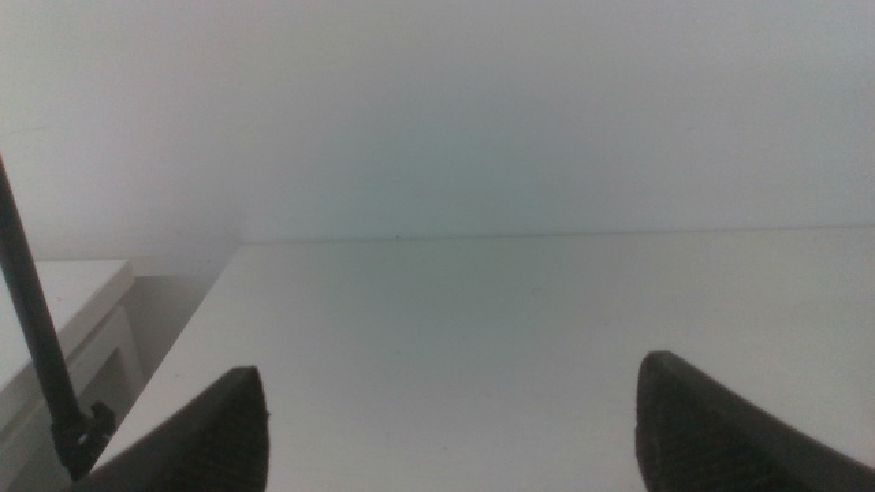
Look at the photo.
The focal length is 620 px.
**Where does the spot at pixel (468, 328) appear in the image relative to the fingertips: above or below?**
above

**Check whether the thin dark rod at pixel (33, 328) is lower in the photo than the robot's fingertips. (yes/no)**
no

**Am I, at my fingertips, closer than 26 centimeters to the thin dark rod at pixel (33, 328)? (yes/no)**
no

